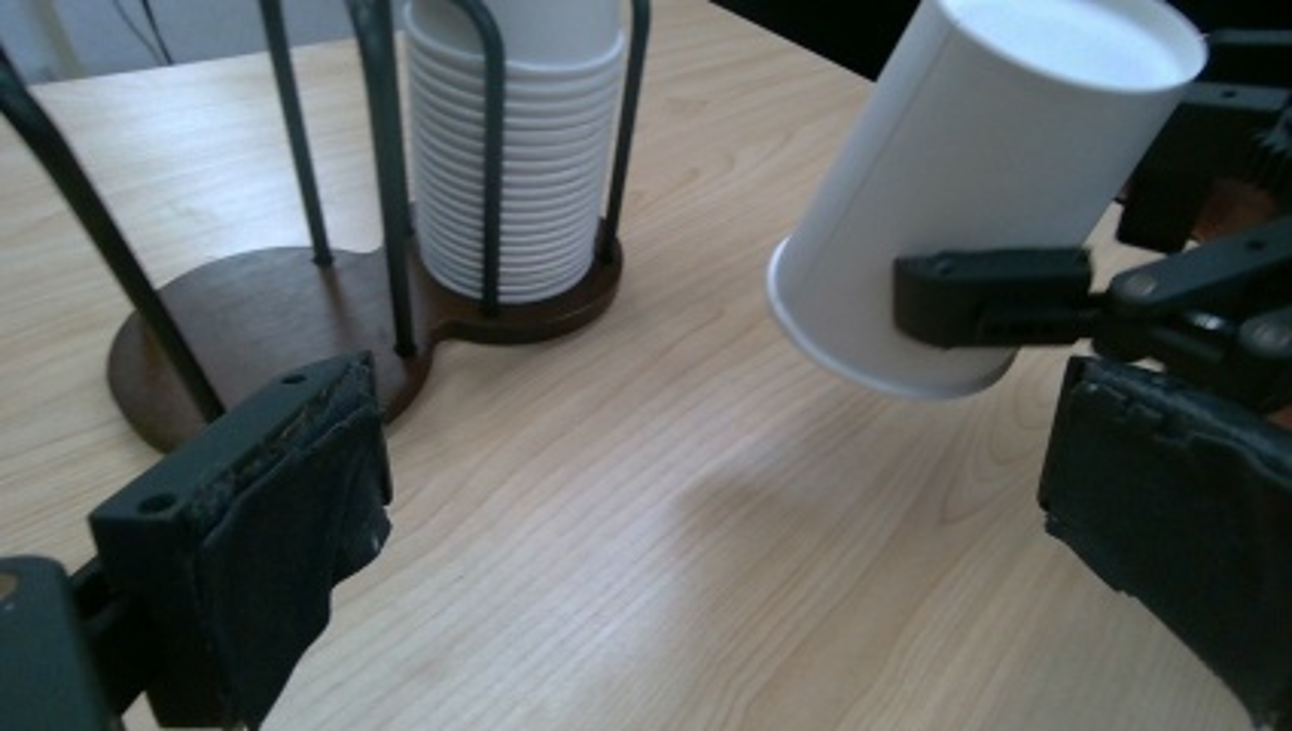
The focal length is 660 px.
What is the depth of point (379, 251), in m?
0.28
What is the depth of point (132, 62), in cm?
128.3
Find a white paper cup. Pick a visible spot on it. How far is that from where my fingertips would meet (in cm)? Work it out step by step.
Where the fingertips would meet: at (705, 377), depth ≈ 11.2 cm
White paper cup: at (1028, 89), depth ≈ 12.8 cm
Forward = object depth − fingertip depth = 12.8 − 11.2 = 1.6 cm
Right of the fingertips ≈ 6.5 cm
Down from the fingertips ≈ -5.6 cm
Straight-line distance = √(forward² + right² + down²) = √(1.6² + 6.5² + (-5.6)²) = 8.7 cm
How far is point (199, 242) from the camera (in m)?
0.29
